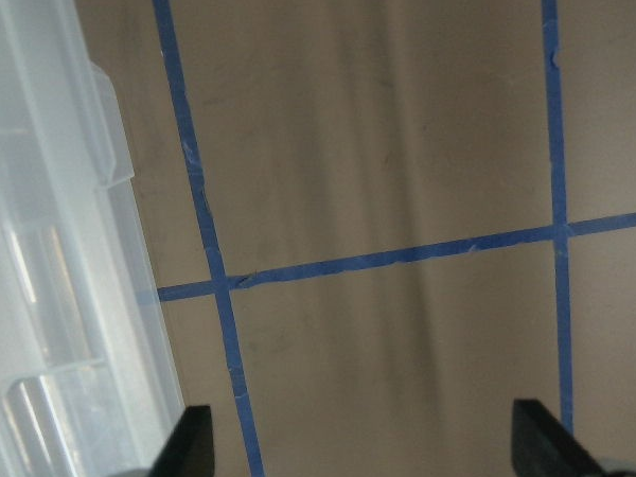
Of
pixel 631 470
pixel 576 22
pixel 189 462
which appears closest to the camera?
pixel 189 462

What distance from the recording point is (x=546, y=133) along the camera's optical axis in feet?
1.057

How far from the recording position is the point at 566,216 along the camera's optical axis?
335mm

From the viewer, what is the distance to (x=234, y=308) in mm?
342

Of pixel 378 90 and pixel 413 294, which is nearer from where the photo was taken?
pixel 378 90

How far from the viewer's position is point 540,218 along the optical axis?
1.099ft

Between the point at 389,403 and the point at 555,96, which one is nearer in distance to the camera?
the point at 555,96

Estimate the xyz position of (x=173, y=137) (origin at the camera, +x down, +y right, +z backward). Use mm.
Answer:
(-64, -92, -314)

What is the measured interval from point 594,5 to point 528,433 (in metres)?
0.287

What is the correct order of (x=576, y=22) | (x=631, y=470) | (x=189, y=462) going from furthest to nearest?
(x=631, y=470) > (x=576, y=22) > (x=189, y=462)

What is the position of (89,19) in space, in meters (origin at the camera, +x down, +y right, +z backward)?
(-0.132, -0.137, -0.296)

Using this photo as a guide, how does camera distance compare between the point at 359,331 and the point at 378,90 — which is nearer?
the point at 378,90

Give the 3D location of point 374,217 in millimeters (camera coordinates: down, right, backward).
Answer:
(-14, 38, -331)

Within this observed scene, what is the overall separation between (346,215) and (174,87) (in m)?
0.136

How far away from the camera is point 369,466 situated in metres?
0.375

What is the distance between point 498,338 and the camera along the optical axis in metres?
0.354

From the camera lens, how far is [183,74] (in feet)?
1.003

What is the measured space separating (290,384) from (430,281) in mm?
124

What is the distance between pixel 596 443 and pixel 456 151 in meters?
0.254

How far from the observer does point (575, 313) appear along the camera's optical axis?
35.2 cm

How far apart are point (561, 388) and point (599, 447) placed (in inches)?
2.50

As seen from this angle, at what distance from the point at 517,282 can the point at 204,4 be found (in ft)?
0.901

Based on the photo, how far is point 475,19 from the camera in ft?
1.000
